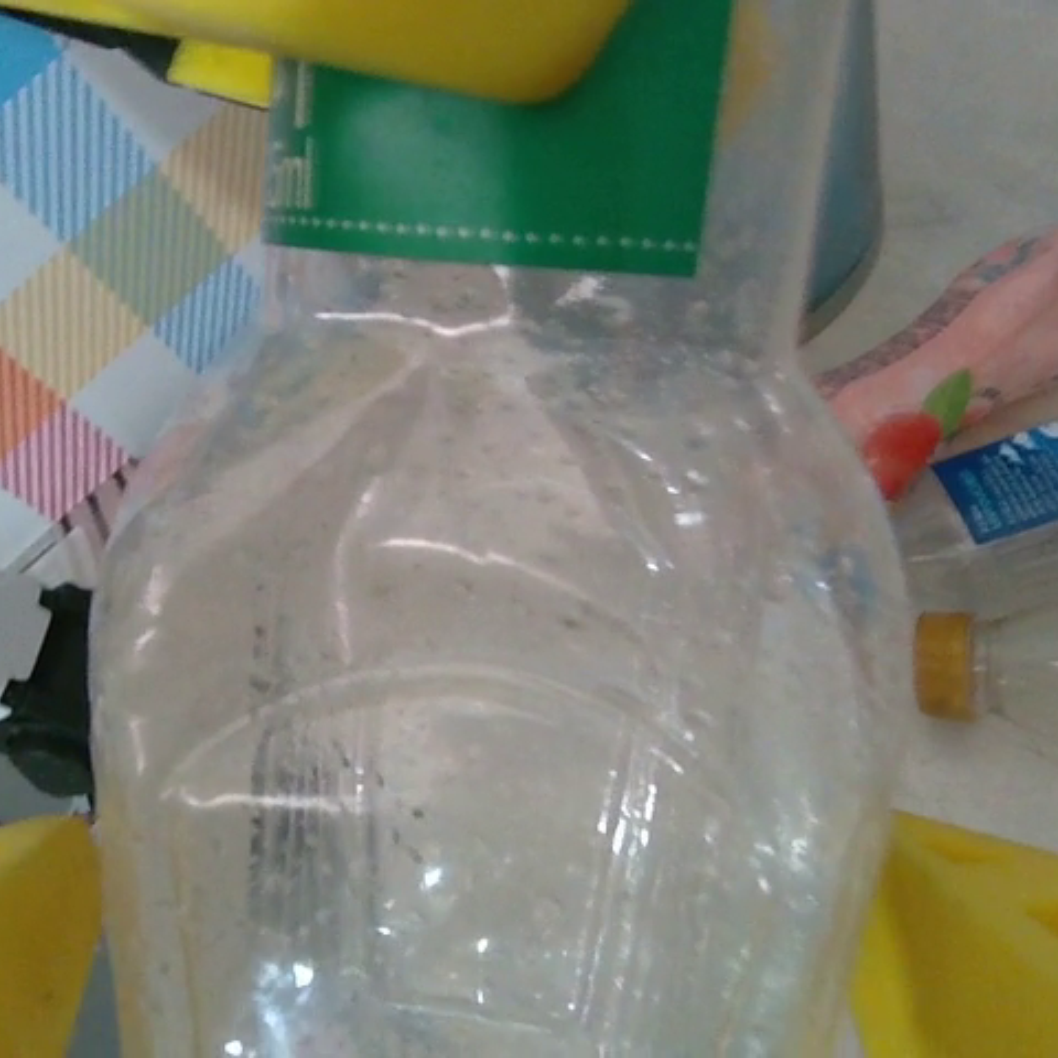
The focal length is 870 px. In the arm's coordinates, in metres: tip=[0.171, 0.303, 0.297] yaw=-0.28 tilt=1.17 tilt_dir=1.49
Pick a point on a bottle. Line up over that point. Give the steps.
Bottle: at (633, 843)
Spot straight below the gripper: (541, 915)
Gap right in the picture ≈ 0.012 m
Gap up in the picture ≈ 0.008 m
Picture right, in the arm's axes = (cos(yaw), sin(yaw)) = (cos(-0.28), sin(-0.28)) = (0.961, -0.276)
Picture up, in the arm's axes = (-sin(yaw), cos(yaw)) = (0.276, 0.961)
Move = gap right · picture right + gap up · picture up = 0.012 · (0.961, -0.276) + 0.008 · (0.276, 0.961) = (0.014, 0.004) m
Target = tip + move = (0.171, 0.303) + (0.014, 0.004) = (0.185, 0.307) m
Length of the move = √(0.014² + 0.004²) = 0.015 m
Lined up before moving (within 0.02 m)? 0.015 < 0.02, so yes
